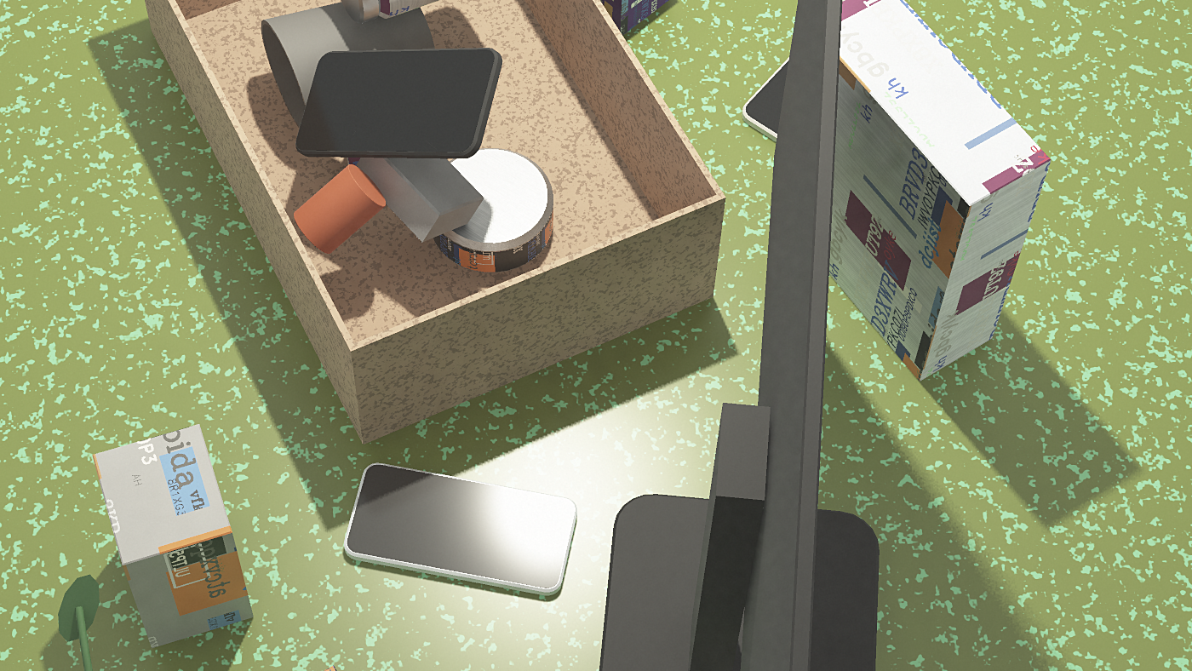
If I'm looking through this camera, how far away is the phone located at 461,529? Reply in plain English.
Answer:
The camera is 1.47 m from the phone located at 461,529.
Camera distance of the box located at 173,535? Reply in plain English.
Answer:
Roughly 1.34 m from the viewpoint.
How far back from the lens is pixel 494,605? Reply in plain English.
Answer:
Approximately 1.46 m.
Work out how far pixel 1027,536 is from the camera's viewpoint. Reply in plain English.
Answer:
Pixel 1027,536 sits about 1.49 m away.
Is pixel 596,57 nearer the camera than pixel 799,80 is? (Y/N)
Answer:
N
What's the depth to pixel 513,571? Reply in plain English.
Answer:
1.46 m or so.
